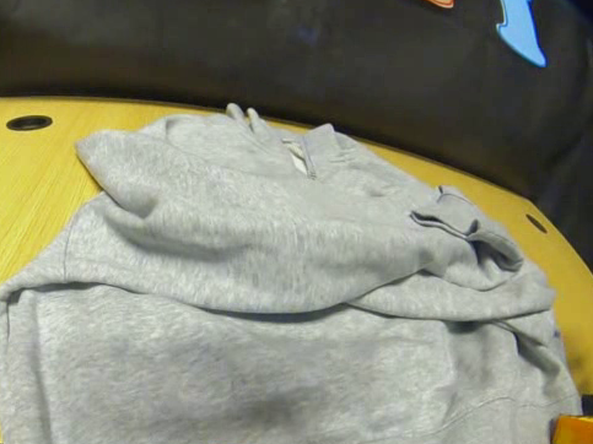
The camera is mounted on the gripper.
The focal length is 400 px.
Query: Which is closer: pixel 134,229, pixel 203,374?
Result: Pixel 203,374.
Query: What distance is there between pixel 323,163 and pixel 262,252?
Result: 24.1 cm.
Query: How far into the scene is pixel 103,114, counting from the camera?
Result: 43.1 cm.
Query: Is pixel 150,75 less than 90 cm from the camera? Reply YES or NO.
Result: YES.
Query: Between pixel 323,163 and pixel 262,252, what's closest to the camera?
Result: Pixel 262,252.
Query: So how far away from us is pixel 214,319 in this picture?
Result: 18.8 cm.
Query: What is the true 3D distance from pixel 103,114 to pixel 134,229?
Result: 31.1 cm.
